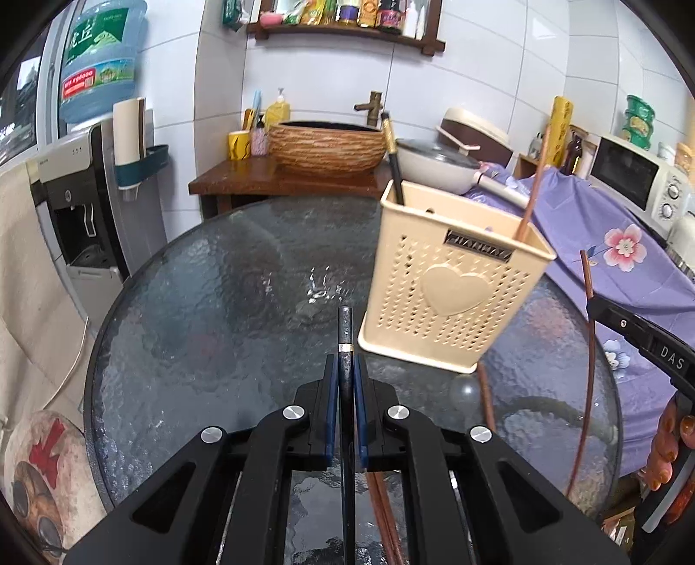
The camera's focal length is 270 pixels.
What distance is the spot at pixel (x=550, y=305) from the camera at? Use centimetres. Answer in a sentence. The spot at pixel (x=550, y=305) sits 38 cm from the camera.
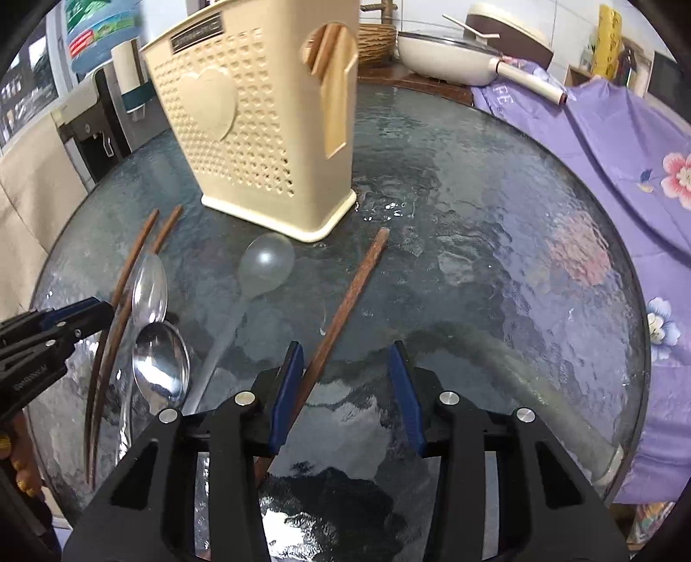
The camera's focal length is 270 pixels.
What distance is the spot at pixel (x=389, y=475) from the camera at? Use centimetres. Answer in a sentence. The spot at pixel (x=389, y=475) sits 10 cm from the camera.
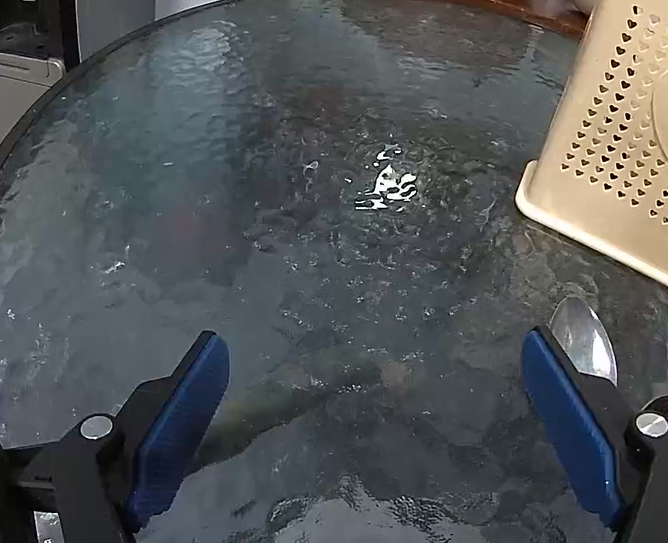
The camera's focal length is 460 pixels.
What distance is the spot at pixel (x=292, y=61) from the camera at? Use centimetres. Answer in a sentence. The spot at pixel (x=292, y=61) sits 34 cm from the camera.
